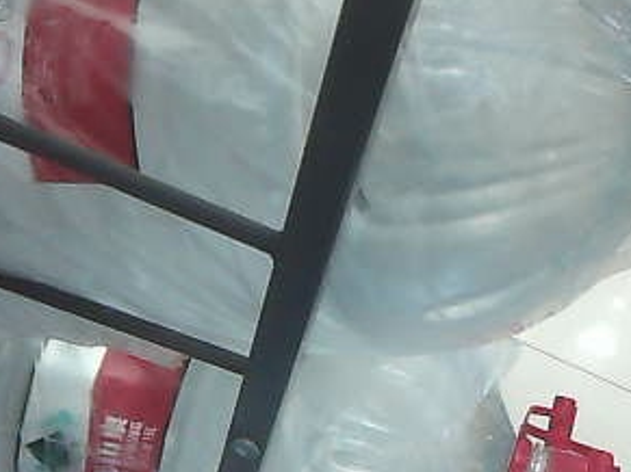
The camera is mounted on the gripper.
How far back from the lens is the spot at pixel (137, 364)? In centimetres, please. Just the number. 66.1
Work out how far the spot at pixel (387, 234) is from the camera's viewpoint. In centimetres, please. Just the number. 41.8
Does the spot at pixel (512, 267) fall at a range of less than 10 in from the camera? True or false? False
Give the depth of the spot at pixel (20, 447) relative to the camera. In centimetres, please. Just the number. 68.6
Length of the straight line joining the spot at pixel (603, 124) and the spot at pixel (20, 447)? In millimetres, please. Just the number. 460
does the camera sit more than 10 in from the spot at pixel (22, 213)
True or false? True
